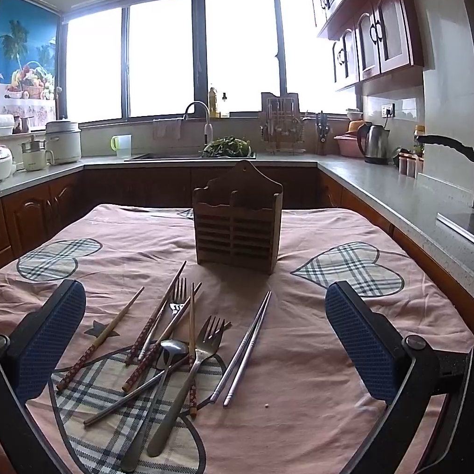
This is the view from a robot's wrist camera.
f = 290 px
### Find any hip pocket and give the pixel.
Not found.

### Find a wooden holder. Give the pixel, then the depth in mm.
(x=237, y=223), 484 mm

